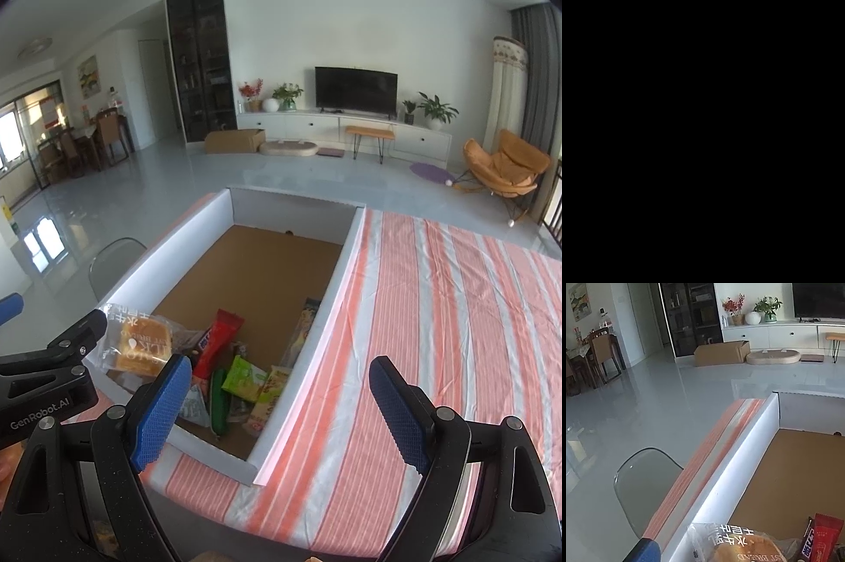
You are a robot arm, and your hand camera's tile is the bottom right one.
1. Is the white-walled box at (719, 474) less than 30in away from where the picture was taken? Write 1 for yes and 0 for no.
1
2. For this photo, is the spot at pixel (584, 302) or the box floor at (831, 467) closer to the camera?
the box floor at (831, 467)
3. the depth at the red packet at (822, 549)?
approx. 24.3cm
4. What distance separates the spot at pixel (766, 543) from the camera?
approx. 25.1cm
